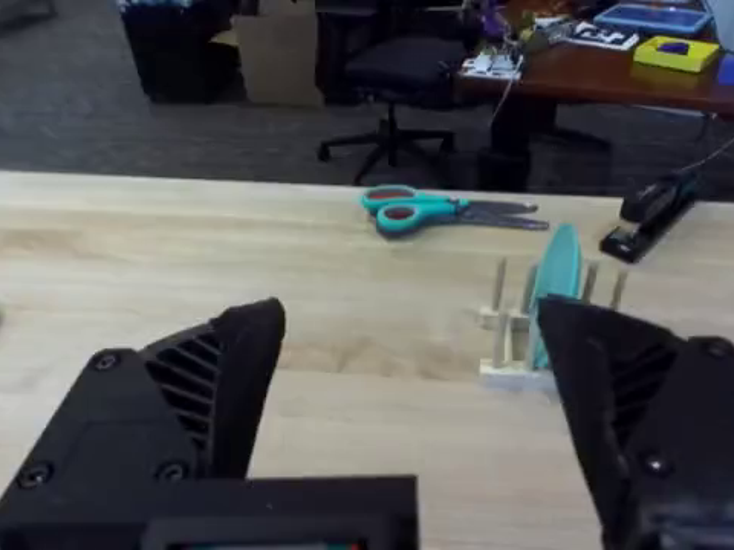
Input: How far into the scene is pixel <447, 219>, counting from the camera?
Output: Roughly 63.6 centimetres.
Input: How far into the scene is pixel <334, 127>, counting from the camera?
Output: Roughly 308.7 centimetres.
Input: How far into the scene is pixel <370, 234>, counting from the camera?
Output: Roughly 62.9 centimetres.
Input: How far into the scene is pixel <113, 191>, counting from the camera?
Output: Roughly 72.9 centimetres.
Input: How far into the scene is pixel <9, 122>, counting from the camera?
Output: Roughly 329.8 centimetres.
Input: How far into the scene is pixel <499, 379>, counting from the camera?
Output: Roughly 44.3 centimetres.
